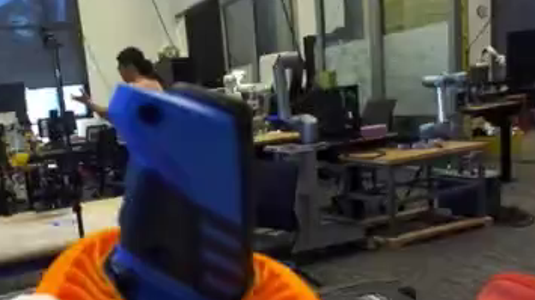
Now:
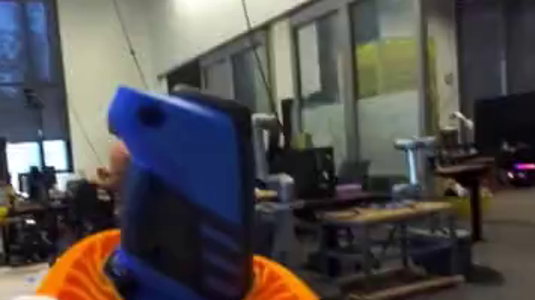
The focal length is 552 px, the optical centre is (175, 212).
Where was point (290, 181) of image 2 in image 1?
[313, 121]
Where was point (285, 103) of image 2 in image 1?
[308, 40]
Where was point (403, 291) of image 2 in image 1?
[428, 233]
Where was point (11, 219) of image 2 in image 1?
[33, 164]
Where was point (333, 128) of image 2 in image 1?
[358, 66]
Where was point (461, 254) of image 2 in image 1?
[490, 194]
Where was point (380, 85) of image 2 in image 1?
[408, 19]
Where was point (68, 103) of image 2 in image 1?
[85, 46]
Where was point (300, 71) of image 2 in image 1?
[324, 6]
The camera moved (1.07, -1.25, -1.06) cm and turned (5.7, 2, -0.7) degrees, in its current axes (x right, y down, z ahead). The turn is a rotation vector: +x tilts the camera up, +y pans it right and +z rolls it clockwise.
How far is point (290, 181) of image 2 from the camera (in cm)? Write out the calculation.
Same point in image 1: (313, 121)
Lens distortion: small
Without the rotation = (313, 121) rotated by (-5.7, -2, 0.7) degrees = (292, 179)
Shift in x = 292 - 290 = 2 px, too small to triangulate
Depth ≈ 440.6 cm
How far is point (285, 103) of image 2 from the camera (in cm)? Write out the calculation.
Same point in image 1: (308, 40)
Lens distortion: small
Without the rotation = (308, 40) rotated by (-5.7, -2, 0.7) degrees = (286, 101)
Shift in y = 101 - 103 = -2 px, too small to triangulate
Depth ≈ 641.3 cm
